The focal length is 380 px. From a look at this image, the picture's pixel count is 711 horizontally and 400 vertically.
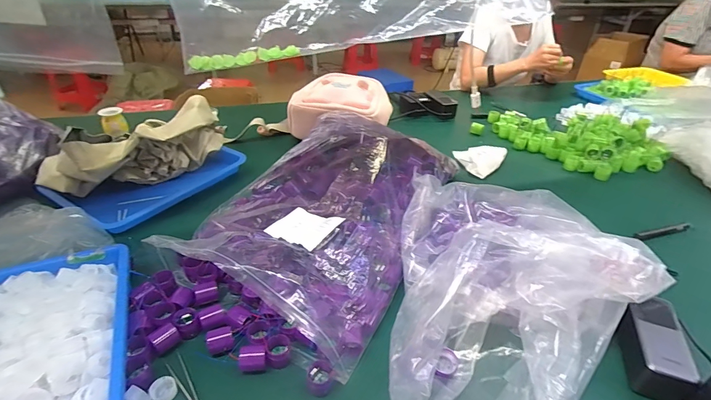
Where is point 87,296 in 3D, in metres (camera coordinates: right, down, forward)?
(-0.330, 0.120, 0.463)

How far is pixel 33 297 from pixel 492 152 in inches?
34.39

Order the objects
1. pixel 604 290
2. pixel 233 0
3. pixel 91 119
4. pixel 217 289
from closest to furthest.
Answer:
pixel 233 0, pixel 604 290, pixel 217 289, pixel 91 119

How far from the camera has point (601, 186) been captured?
86.0 centimetres

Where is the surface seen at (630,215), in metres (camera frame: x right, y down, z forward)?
(0.577, 0.032, 0.788)

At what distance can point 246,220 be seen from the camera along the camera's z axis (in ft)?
2.001

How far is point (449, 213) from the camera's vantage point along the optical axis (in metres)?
0.532

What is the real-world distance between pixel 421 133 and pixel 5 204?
96.9cm

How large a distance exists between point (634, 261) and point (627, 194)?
1.640 feet

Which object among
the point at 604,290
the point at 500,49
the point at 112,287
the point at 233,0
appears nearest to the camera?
the point at 233,0

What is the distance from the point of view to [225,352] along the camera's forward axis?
461mm

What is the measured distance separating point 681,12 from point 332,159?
202.0 cm

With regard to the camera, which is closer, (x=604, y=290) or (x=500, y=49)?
(x=604, y=290)

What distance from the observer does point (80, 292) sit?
463 mm

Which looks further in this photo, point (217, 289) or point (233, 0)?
point (217, 289)

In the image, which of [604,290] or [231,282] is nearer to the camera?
[604,290]

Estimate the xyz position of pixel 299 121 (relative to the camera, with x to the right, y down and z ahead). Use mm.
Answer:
(-141, -199, 951)

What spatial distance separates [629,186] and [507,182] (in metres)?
0.273

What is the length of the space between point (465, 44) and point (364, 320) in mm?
1226

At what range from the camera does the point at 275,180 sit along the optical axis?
68.6cm

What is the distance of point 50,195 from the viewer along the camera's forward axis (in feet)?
2.263

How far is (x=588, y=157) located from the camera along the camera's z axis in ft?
2.940

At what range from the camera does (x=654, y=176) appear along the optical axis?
88.5 cm
